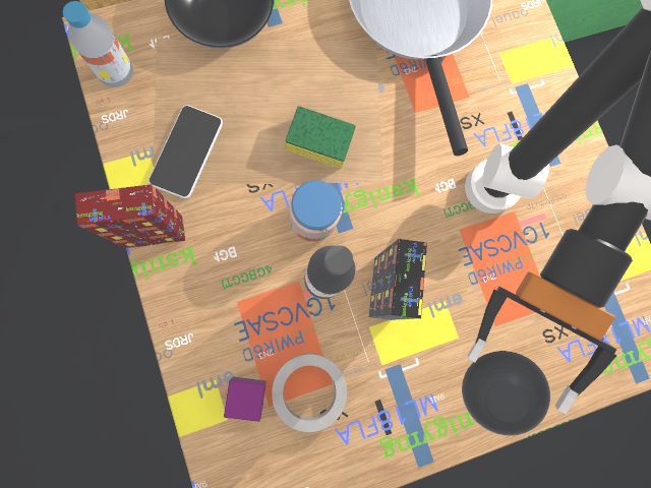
Query: I'd like the distance from the camera to point (417, 10).
(1) 32.9 inches
(2) 16.4 inches
Result: 1
Query: Judging from the image, how far is the bottle @ (330, 271) from the jar @ (314, 210)?
(1) 12.1 inches
(2) 6.1 inches
Result: 2
Query: how far away is the cube @ (245, 399) from the camera in this shot
(1) 26.4 inches
(2) 42.8 inches
(3) 10.0 inches
(4) 16.3 inches
Result: 1
Query: Which is farther from the spot the photo was taken from, point (321, 174) or the jar @ (314, 210)?
(1) the jar @ (314, 210)
(2) point (321, 174)
Result: 2
Query: what depth is the bottle @ (330, 271) at
(1) 4.6 inches
(2) 45.5 inches
(3) 9.9 inches
(4) 21.2 inches
Result: 4
Query: Q: distance between point (395, 13) and the cube @ (245, 399)?
(1) 26.1 inches
(2) 117.4 inches
(3) 55.3 inches
Result: 1
Query: Roughly how far is point (417, 10) from point (143, 61) in the actual scene?
(1) 31.9 inches
(2) 18.2 inches
Result: 2
